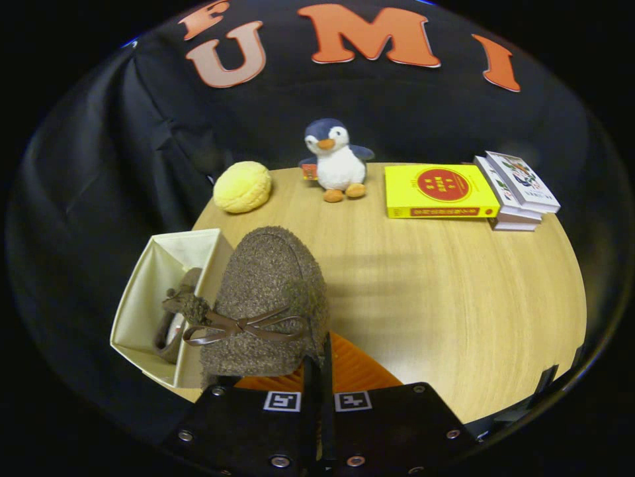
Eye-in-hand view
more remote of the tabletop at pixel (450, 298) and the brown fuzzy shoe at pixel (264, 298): the tabletop
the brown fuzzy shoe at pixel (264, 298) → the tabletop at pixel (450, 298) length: 34.8 cm
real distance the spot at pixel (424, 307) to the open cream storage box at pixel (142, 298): 53.3 cm
